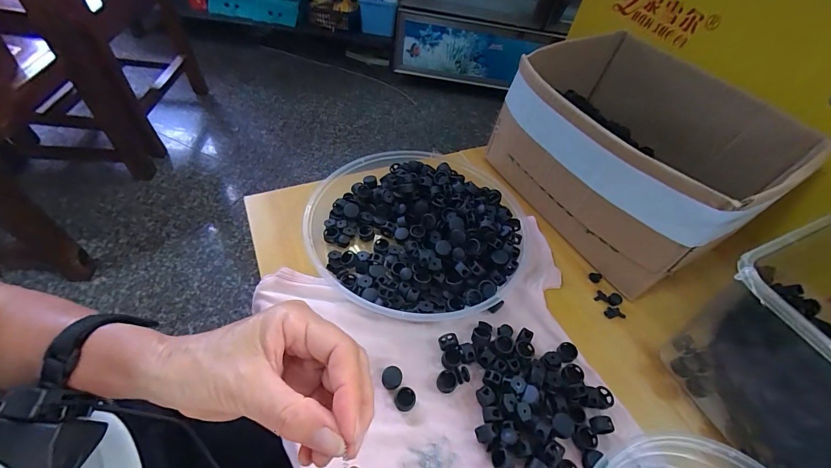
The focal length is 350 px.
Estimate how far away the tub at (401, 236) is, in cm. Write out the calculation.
Endpoints: (303, 233), (525, 233)
Physical span ~ 24.4 cm
Span in the image = 525 - 303 = 222 px
Depth = focal length * physical span / span in the image = 350 * 24.4 / 222 = 38.5 cm
